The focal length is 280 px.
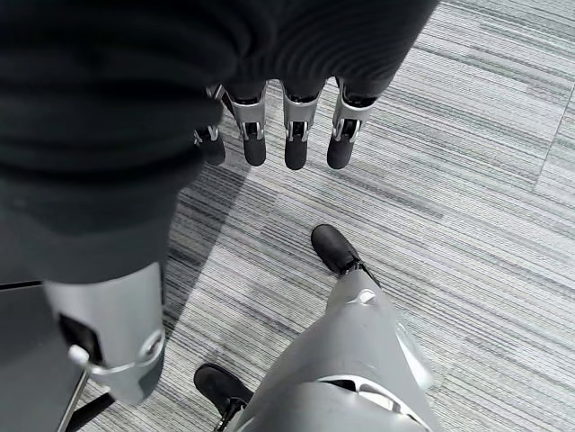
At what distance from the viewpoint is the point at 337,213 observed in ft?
1.924

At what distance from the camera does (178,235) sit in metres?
0.644

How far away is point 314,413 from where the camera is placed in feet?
0.378

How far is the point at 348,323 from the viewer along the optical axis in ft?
0.762

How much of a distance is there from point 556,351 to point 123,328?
0.715 m

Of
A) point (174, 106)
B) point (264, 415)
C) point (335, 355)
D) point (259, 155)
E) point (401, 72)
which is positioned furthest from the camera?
point (401, 72)

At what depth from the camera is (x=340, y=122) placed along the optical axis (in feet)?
0.506

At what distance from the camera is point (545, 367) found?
0.502 m

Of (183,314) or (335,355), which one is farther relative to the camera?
(183,314)

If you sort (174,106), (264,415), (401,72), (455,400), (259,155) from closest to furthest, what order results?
1. (174,106)
2. (264,415)
3. (259,155)
4. (455,400)
5. (401,72)

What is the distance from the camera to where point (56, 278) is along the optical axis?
6.6cm

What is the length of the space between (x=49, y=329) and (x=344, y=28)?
395 millimetres

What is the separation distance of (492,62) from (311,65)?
0.705 metres

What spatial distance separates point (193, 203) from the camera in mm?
646

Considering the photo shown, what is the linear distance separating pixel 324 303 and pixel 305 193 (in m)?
0.231

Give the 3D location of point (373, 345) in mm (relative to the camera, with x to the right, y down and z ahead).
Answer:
(70, 81, 201)

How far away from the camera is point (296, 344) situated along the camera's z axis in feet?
0.672

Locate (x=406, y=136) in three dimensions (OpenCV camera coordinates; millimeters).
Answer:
(268, -189, 579)

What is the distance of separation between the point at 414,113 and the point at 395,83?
0.255 feet

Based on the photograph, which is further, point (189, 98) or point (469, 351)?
point (469, 351)

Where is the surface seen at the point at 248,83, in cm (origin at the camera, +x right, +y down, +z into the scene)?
(-0.9, -5.2, 10.1)

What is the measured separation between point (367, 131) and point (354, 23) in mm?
577

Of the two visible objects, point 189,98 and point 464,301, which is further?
point 464,301
